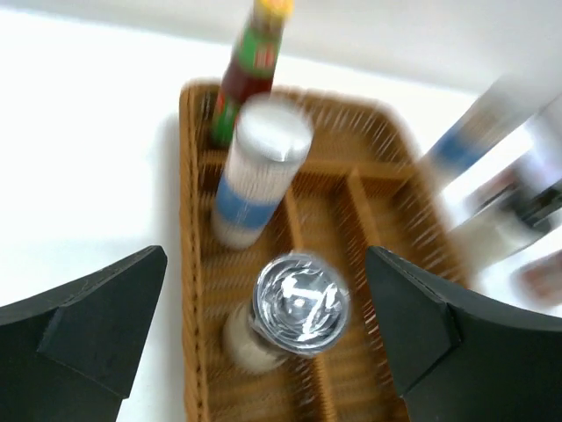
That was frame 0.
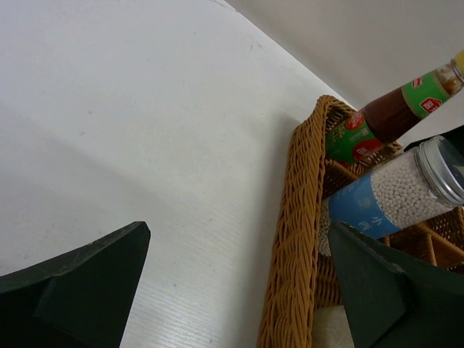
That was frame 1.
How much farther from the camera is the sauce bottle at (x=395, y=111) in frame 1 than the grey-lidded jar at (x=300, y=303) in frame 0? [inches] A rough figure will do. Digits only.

4

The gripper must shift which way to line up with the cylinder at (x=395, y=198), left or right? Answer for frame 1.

right

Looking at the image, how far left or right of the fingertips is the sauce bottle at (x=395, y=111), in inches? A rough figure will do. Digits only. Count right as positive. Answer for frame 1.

6

